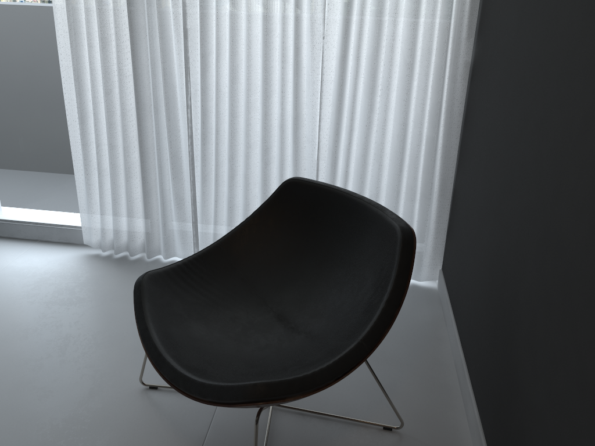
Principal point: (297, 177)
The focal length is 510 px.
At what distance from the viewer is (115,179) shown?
2544mm

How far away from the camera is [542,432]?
112 centimetres

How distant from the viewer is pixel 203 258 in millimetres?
1857

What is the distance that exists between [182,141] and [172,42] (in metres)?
0.46

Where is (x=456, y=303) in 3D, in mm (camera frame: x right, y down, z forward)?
(651, 515, 2094)

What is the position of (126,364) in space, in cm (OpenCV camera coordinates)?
(-65, 71, 194)

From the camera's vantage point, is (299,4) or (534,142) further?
(299,4)

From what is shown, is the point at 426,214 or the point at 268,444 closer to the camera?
the point at 268,444

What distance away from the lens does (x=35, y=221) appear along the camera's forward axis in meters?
2.81

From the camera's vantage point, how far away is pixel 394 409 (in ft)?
5.46

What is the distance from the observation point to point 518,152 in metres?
1.45

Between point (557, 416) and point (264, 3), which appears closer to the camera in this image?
point (557, 416)

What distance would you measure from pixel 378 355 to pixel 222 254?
0.75 meters

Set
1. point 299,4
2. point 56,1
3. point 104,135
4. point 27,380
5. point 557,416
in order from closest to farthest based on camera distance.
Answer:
point 557,416 → point 27,380 → point 299,4 → point 56,1 → point 104,135

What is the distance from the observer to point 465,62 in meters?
2.15

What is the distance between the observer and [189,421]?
1704mm

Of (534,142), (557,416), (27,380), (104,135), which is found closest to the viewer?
(557,416)

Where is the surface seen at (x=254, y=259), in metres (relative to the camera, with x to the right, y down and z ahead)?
(-0.16, 0.30, 1.90)

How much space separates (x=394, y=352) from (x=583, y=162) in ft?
4.19

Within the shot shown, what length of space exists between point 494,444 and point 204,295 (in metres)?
1.00

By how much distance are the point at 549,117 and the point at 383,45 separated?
1.08 meters

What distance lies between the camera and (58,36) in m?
2.33

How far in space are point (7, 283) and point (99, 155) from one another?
73 centimetres
